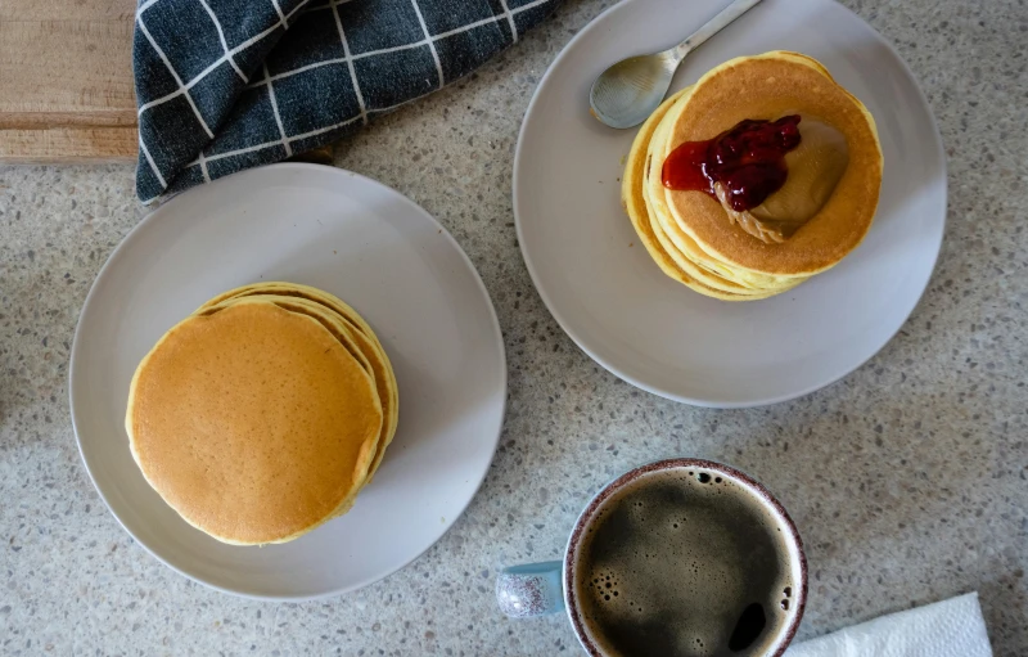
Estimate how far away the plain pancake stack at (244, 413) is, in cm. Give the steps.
Edge pixels: (124, 418), (397, 416)
True size: about 11.1 cm
Size in the image = sqrt((397 - 124)^2 + (418 - 416)^2) = 273 px
Focal length: about 1060 px
Depth = focal length * true size / size in the image = 1060 * 11.1 / 273 = 43.1 cm
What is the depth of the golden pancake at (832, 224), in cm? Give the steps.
Edge pixels: (653, 162), (882, 162)
True size: about 9.3 cm
Size in the image = 882 - 653 = 229 px
Depth = focal length * true size / size in the image = 1060 * 9.3 / 229 = 43.0 cm
